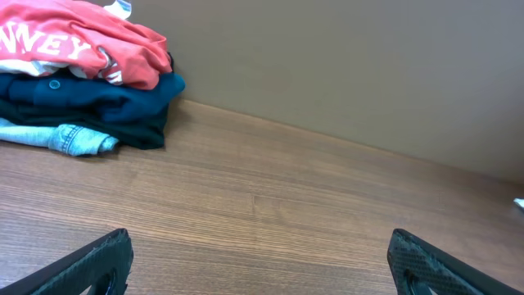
Q1. How far must the arm move sideways so the gripper is aligned with the cloth at pixel (68, 138)? Report lengths in mm. No need to be exact. Use signs: + is right.
A1. -247

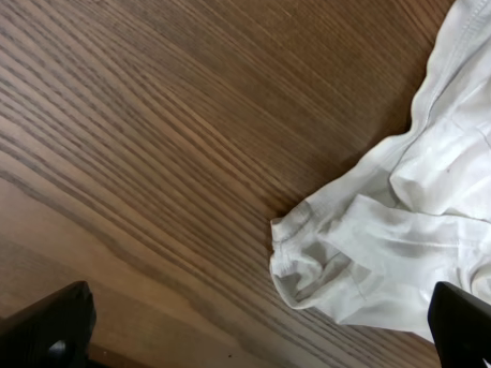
Q2. How far must the arm move sideways so the gripper is aligned with the cloth at pixel (458, 208)? Report lengths in mm. No need to be exact. Use signs: + is right.
A2. 135

